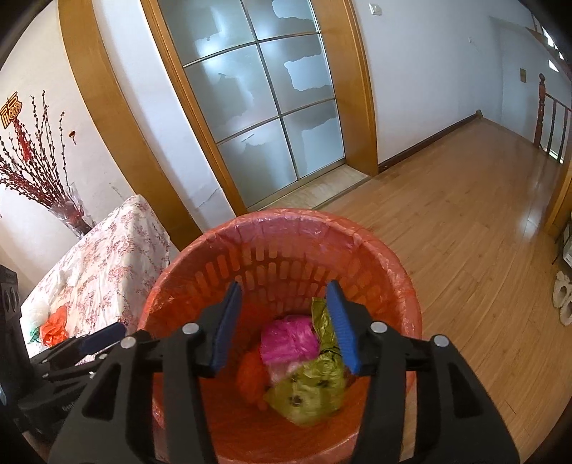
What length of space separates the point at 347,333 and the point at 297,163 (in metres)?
1.542

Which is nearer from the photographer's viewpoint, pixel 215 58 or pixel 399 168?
pixel 215 58

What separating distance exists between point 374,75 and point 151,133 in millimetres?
1301

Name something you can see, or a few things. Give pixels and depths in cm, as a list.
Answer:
- red basket (375, 250): 19.0 cm

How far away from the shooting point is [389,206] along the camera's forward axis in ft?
4.203

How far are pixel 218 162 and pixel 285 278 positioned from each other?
2.522 ft

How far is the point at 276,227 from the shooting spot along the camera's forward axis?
0.271 meters

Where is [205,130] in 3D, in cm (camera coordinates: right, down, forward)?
(-33.8, -43.6, 81.7)

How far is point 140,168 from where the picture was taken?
0.762m

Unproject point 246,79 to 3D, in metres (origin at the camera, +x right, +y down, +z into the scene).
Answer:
(-0.216, -0.884, 1.017)

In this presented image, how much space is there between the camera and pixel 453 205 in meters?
1.136

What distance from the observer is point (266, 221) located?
26.8 centimetres

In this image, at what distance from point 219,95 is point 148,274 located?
1.094 meters

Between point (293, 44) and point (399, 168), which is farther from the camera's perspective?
point (399, 168)

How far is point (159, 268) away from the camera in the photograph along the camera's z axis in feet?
1.197

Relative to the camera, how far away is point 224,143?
1.193 meters

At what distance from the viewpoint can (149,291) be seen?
0.966 ft

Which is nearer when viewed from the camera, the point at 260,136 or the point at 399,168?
the point at 260,136
